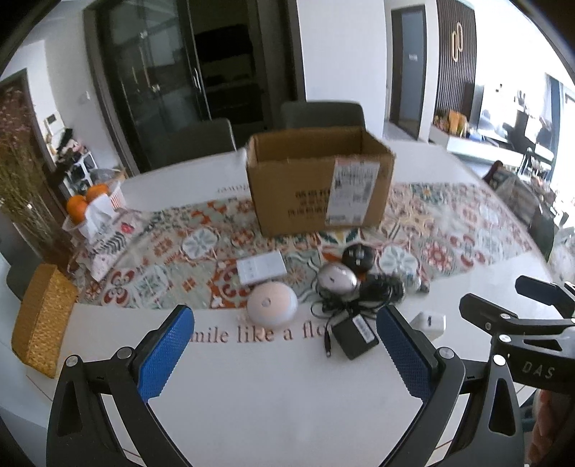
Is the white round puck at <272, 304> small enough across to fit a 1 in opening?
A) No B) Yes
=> A)
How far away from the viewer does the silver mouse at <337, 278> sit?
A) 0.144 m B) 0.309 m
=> B)
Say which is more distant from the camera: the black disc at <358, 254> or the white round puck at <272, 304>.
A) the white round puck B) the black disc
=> B)
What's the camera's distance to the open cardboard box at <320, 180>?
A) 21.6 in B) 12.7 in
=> B)
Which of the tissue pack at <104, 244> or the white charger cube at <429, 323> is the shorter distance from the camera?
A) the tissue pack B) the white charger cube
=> B)
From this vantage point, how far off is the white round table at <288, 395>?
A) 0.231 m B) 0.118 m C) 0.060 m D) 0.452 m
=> A)
